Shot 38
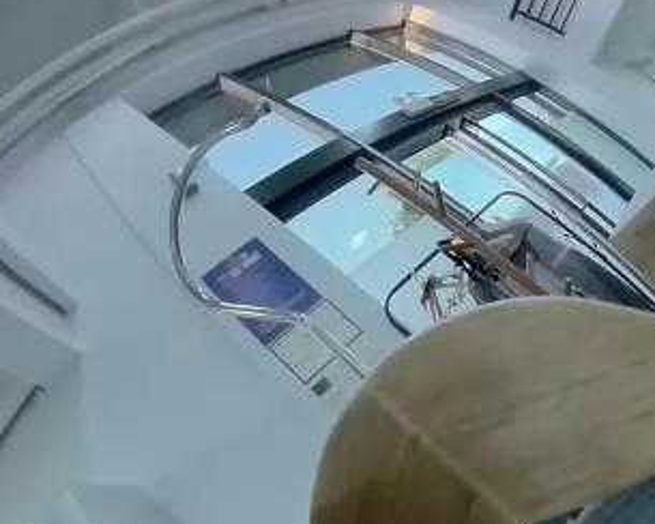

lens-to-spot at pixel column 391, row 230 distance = 2.02 metres
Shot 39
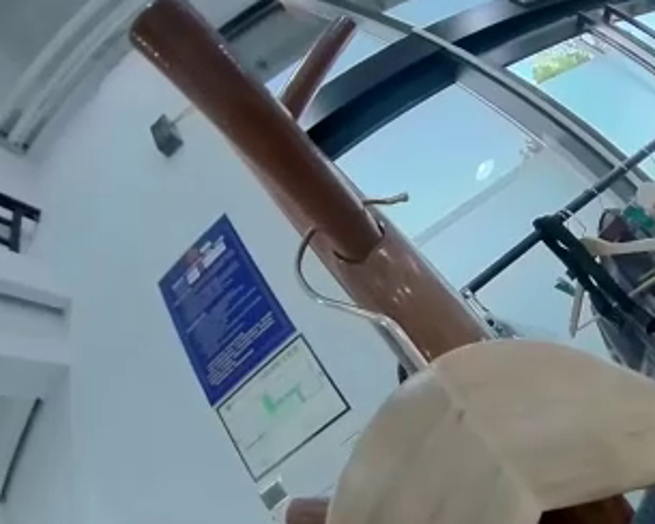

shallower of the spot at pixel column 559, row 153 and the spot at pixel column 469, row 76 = The spot at pixel column 559, row 153
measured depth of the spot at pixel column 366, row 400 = 0.61 metres
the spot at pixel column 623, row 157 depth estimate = 0.88 metres
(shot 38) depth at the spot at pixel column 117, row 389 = 1.16 metres
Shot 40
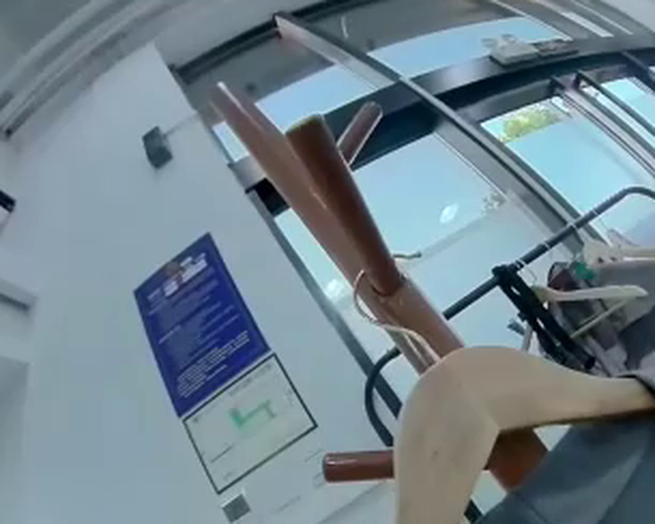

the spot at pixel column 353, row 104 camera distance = 1.58 metres
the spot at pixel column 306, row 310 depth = 0.80 metres
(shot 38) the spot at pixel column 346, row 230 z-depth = 2.03 metres
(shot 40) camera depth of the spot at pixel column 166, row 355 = 0.84 metres
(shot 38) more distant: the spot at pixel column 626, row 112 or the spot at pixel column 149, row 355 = The spot at pixel column 626, row 112
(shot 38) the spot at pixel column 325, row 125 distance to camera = 2.46 metres
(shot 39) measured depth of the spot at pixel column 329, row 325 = 0.71 metres
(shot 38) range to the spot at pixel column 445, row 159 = 2.38 metres
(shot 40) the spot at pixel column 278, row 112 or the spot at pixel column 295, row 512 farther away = The spot at pixel column 278, row 112
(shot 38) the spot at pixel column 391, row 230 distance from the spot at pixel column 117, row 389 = 1.63 metres
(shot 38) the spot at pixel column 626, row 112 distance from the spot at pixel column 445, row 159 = 2.37 metres
